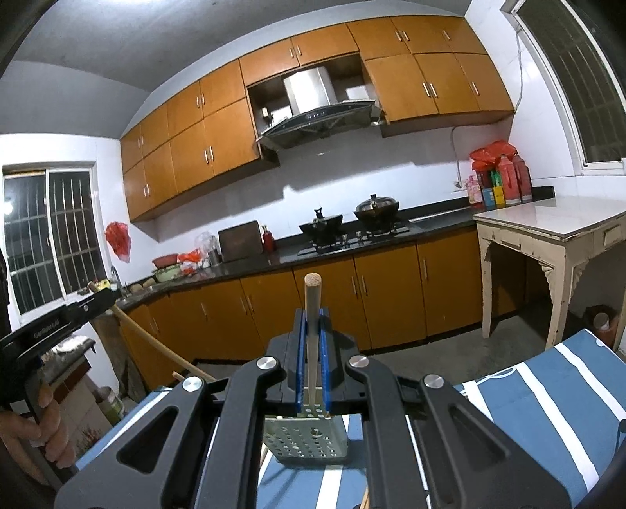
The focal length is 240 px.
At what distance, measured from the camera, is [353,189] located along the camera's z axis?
1852mm

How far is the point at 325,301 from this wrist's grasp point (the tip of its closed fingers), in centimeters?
138.1

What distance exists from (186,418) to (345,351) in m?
0.062

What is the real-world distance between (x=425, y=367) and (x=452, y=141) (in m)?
1.720

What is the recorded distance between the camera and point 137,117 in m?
1.741

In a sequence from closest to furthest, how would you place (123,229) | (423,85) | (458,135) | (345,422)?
(345,422) < (423,85) < (458,135) < (123,229)

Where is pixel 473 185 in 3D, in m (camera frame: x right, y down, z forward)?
(1.265, -0.540, 1.542)

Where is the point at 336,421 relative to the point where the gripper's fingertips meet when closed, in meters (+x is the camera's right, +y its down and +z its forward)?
(0.030, 0.184, 0.135)

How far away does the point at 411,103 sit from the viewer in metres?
1.294

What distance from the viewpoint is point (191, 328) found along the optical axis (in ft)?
5.844

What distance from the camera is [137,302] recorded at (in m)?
1.432

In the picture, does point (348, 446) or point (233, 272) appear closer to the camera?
point (348, 446)

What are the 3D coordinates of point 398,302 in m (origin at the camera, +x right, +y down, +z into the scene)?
(0.523, 0.294, 1.399)

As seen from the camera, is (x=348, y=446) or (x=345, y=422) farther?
(x=345, y=422)

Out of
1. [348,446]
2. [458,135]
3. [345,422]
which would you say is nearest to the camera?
[348,446]

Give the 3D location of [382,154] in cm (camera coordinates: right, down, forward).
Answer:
(54.9, -79.2, 175.0)

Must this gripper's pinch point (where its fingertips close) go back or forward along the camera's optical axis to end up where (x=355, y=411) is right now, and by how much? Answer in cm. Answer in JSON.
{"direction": "back", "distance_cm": 6.2}

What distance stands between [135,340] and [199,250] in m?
1.106

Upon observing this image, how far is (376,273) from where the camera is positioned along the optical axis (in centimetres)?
138.4

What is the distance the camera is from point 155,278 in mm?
2140

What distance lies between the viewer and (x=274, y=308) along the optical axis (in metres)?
1.565

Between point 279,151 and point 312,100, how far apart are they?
55.5cm

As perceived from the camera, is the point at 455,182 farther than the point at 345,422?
Yes

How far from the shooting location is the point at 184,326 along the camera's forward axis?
1.794 metres

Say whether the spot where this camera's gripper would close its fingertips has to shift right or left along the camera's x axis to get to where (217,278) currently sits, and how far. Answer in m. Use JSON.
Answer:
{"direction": "left", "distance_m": 0.674}

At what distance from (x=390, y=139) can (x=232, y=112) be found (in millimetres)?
1255

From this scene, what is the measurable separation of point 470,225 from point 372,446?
4.878 feet
